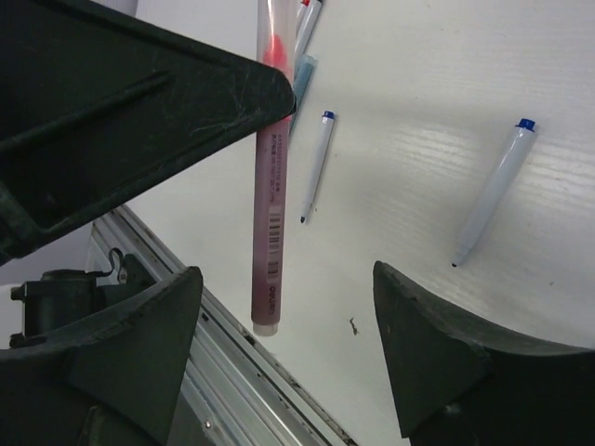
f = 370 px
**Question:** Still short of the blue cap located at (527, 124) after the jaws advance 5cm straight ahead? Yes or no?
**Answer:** yes

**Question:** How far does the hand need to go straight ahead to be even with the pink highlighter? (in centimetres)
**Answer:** roughly 3cm

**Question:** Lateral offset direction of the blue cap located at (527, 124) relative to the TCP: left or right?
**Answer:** right

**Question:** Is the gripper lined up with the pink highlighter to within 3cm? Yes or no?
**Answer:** no

